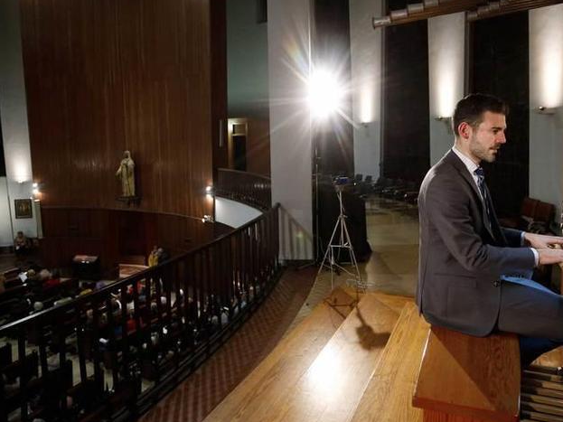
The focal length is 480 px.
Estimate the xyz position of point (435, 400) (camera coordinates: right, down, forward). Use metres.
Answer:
(0.64, 0.79, 1.98)

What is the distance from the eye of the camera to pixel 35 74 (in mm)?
16916

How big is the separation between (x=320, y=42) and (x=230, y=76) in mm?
5618

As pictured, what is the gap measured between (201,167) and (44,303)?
5148mm

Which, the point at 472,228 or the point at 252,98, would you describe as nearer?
the point at 472,228

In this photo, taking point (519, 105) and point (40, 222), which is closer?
point (519, 105)

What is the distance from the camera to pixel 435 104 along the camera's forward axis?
35.8ft

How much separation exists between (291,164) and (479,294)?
5430 millimetres

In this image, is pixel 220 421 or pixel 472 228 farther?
pixel 220 421

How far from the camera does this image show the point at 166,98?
46.0 ft

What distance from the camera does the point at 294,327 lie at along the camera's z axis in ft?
16.0

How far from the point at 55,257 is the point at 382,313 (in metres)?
15.5

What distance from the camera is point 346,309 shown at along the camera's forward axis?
4.68m

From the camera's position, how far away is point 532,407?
8.56ft

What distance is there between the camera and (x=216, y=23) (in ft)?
42.3

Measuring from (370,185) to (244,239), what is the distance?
8.33 m

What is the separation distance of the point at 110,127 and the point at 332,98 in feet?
33.3

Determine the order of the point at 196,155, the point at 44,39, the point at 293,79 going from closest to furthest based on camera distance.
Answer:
the point at 293,79 < the point at 196,155 < the point at 44,39

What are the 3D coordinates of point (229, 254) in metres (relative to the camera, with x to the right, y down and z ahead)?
(-0.57, 0.48, 5.32)

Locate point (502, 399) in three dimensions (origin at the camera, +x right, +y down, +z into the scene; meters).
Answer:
(0.91, 0.78, 1.96)

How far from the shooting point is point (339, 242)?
7567 mm

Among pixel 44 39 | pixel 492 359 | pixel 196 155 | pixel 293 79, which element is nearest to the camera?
pixel 492 359

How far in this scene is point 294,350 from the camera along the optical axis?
12.4ft
